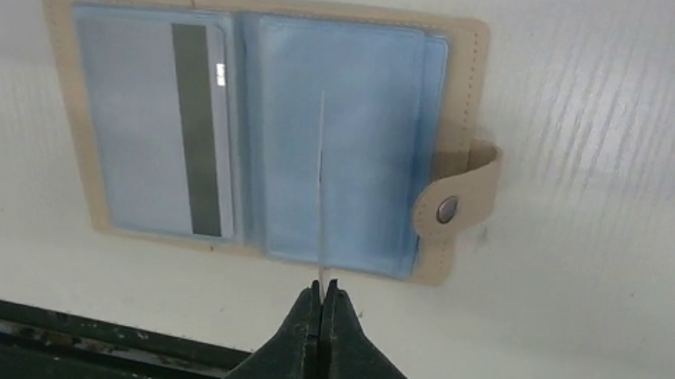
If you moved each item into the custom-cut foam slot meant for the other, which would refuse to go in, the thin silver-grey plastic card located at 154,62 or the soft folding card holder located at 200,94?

the soft folding card holder

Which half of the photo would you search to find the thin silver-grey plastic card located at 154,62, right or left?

left

